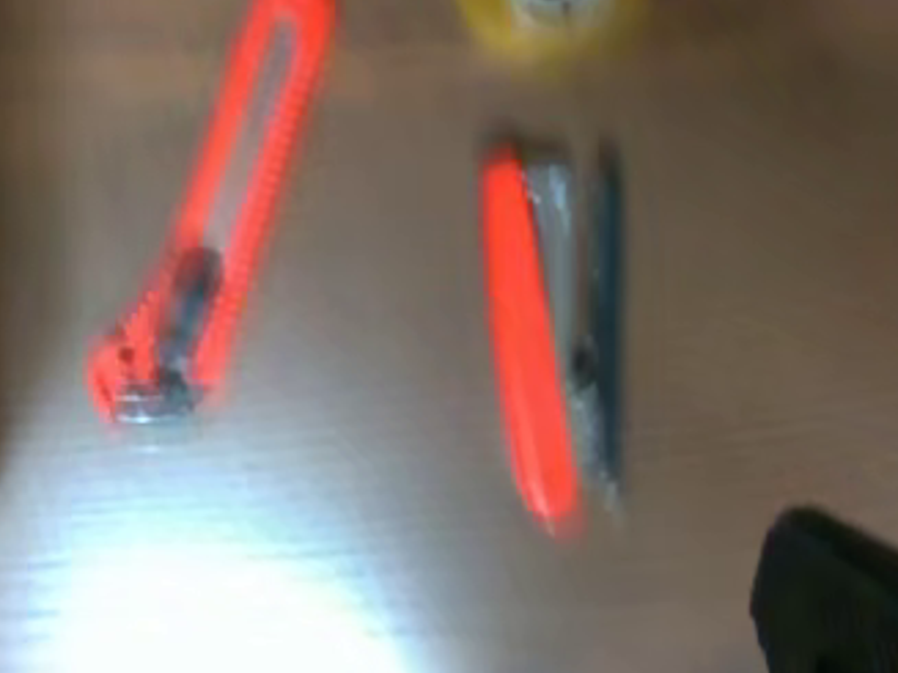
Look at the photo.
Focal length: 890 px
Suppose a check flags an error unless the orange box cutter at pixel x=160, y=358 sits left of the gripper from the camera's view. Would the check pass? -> yes
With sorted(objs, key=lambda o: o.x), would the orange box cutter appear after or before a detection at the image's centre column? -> before
